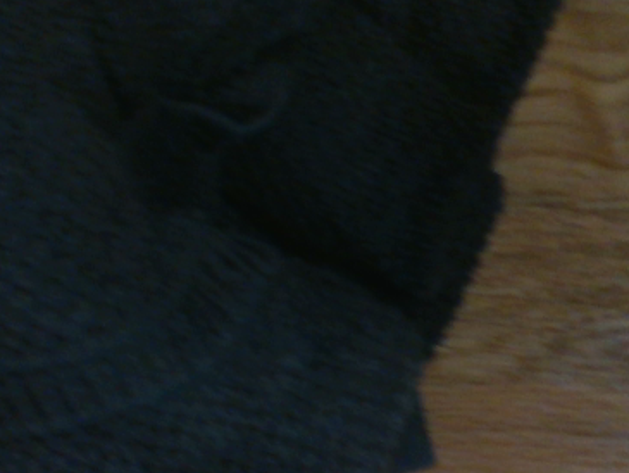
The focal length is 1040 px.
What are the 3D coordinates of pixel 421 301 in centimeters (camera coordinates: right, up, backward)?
(2.6, -1.6, -25.9)

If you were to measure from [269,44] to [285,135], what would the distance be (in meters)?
0.02

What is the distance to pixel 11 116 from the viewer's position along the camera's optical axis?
0.688 ft

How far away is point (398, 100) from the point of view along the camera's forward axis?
26.5 centimetres

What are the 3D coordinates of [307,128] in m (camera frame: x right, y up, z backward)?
(-0.002, 0.027, -0.259)

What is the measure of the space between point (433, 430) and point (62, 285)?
114mm

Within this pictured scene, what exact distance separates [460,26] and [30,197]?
122 mm

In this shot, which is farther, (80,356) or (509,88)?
(509,88)

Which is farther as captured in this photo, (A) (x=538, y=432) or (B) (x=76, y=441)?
(A) (x=538, y=432)

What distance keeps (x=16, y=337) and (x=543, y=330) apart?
14.0 centimetres

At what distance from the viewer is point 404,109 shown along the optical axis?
265mm

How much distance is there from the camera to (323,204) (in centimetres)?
25.7

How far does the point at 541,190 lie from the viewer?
11.12 inches

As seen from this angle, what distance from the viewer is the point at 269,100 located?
0.824 ft

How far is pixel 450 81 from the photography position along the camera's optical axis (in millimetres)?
269

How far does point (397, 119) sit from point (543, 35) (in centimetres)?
4.5

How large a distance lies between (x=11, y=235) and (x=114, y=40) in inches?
2.03

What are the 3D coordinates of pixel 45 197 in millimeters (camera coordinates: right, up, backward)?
(-54, 8, -208)

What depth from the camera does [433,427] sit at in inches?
10.77

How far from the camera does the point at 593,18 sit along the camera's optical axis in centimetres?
28.9
